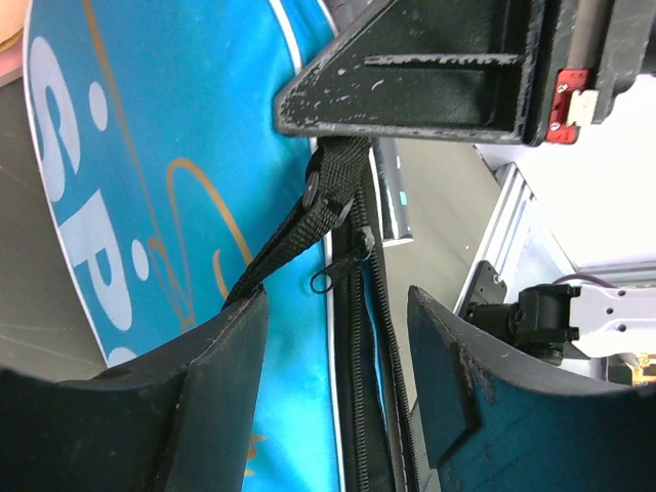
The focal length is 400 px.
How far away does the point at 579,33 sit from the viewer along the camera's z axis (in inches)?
4.05

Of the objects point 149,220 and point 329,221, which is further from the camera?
point 149,220

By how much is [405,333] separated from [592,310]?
7.75 inches

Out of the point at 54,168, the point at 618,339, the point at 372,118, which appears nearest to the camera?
the point at 372,118

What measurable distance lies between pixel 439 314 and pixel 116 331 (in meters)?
0.200

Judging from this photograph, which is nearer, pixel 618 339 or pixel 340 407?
pixel 340 407

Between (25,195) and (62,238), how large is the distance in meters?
0.046

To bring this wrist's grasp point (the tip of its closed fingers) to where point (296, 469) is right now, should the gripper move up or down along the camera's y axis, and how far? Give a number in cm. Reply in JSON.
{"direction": "down", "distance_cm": 7.1}

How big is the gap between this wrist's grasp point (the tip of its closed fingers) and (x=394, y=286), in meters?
0.334

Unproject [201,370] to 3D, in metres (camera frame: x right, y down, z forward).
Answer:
(-0.026, 0.025, 0.079)

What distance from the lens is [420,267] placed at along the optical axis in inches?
20.04

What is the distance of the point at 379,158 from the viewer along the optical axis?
405 mm

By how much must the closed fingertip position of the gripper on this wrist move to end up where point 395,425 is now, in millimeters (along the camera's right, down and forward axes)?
(25, 55, 17)

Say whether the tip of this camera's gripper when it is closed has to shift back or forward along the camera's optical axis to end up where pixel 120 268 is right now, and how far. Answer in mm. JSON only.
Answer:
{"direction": "forward", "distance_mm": 57}

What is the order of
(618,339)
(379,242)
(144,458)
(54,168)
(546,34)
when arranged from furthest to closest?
(618,339) → (54,168) → (379,242) → (546,34) → (144,458)

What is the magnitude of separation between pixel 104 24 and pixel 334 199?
11.7 cm

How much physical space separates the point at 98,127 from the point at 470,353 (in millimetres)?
182

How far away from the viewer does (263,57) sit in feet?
0.424

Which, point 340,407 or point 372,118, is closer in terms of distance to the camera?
point 372,118

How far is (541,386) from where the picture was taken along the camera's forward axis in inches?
2.45

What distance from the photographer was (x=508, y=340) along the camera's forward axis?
479mm

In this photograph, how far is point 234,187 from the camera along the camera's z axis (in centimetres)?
13.8

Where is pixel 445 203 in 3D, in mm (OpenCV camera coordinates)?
(157, -61, 561)

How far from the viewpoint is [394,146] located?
41.4cm

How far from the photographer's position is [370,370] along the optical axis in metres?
0.159

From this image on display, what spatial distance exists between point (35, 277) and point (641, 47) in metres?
0.329

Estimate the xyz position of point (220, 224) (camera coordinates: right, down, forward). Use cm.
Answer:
(-4.0, -0.8, 14.3)
